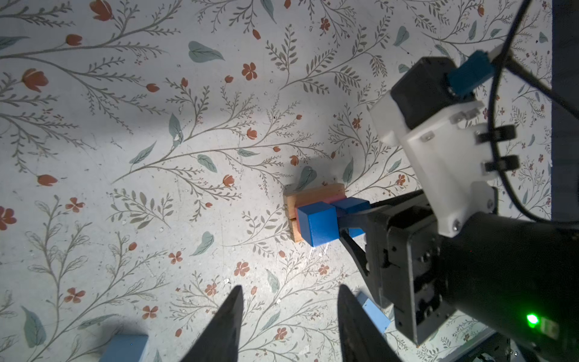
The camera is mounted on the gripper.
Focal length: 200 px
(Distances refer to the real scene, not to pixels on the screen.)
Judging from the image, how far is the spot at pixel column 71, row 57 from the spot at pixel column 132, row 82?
0.043m
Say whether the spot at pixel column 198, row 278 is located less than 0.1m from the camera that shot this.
no
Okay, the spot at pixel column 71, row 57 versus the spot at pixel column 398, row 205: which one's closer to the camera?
the spot at pixel column 398, row 205
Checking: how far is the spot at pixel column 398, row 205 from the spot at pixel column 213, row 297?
0.204m
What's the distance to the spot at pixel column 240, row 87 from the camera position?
0.214m
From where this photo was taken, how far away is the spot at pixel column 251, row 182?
0.225m
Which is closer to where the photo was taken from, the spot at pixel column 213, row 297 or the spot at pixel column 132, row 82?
the spot at pixel column 132, row 82
